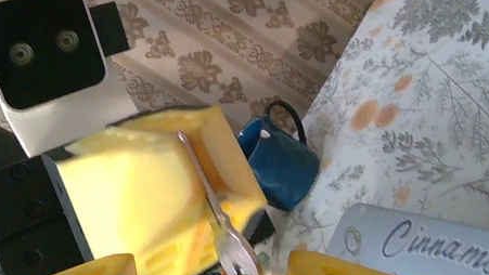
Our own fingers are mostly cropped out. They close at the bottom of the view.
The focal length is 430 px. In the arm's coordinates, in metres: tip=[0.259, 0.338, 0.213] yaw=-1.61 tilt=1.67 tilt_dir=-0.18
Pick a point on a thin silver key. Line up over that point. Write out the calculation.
Thin silver key: pixel (223, 215)
Going straight down, the gripper lands at: (212, 273)
Gap right in the picture ≈ 0.009 m
Gap up in the picture ≈ 0.012 m
Picture right, in the arm's axes = (cos(yaw), sin(yaw)) = (cos(-1.61), sin(-1.61)) = (-0.039, -0.999)
Picture up, in the arm's axes = (-sin(yaw), cos(yaw)) = (0.999, -0.039)
Move = gap right · picture right + gap up · picture up = 0.009 · (-0.039, -0.999) + 0.012 · (0.999, -0.039) = (0.012, -0.009) m
Target = tip + move = (0.259, 0.338) + (0.012, -0.009) = (0.271, 0.329) m
Distance to move = √(0.012² + (-0.009)²) = 0.015 m
Already lined up (within 0.02 m)? 0.015 < 0.02, so yes
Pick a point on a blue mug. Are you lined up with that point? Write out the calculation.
Blue mug: pixel (275, 164)
Going straight down, the gripper lands at: (212, 273)
Gap right in the picture ≈ -0.058 m (measured in the arm's xy plane; from this camera angle, the point appears right of the landing spot)
Gap up in the picture ≈ 0.356 m
Picture right, in the arm's axes = (cos(yaw), sin(yaw)) = (cos(-1.61), sin(-1.61)) = (-0.039, -0.999)
Picture up, in the arm's axes = (-sin(yaw), cos(yaw)) = (0.999, -0.039)
Move = gap right · picture right + gap up · picture up = -0.058 · (-0.039, -0.999) + 0.356 · (0.999, -0.039) = (0.358, 0.044) m
Target = tip + move = (0.259, 0.338) + (0.358, 0.044) = (0.617, 0.382) m
Distance to move = √(0.358² + 0.044²) = 0.361 m
Lined up (within 0.02 m)? 0.361 ≥ 0.02, so no
